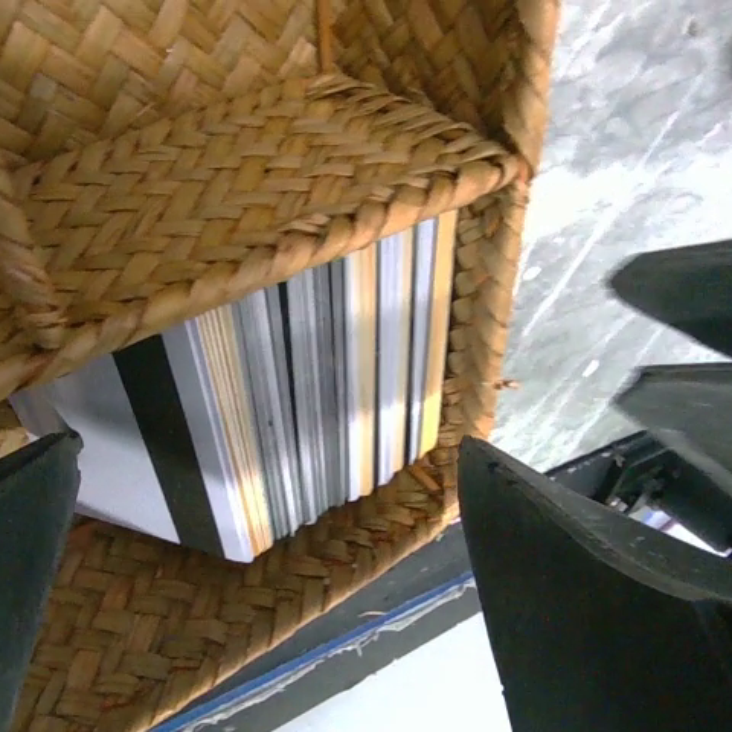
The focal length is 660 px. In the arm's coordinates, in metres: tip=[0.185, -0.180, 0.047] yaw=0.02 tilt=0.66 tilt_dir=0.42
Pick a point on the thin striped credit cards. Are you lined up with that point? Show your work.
Thin striped credit cards: at (302, 397)
Where the gripper would land if it went straight down: (264, 447)
Gap right in the image ≈ 0.006 m
Gap up in the image ≈ 0.016 m
Image right, in the arm's axes = (cos(yaw), sin(yaw)) = (cos(0.02), sin(0.02)) = (1.000, 0.020)
Image up, in the arm's axes = (-sin(yaw), cos(yaw)) = (-0.020, 1.000)
Move = gap right × image right + gap up × image up = 0.006 × (1.000, 0.020) + 0.016 × (-0.020, 1.000) = (0.006, 0.016) m
Target = tip + move = (0.185, -0.180) + (0.006, 0.016) = (0.191, -0.164) m
Distance to move = √(0.006² + 0.016²) = 0.017 m
Lined up (within 0.02 m)? 0.017 < 0.02, so yes
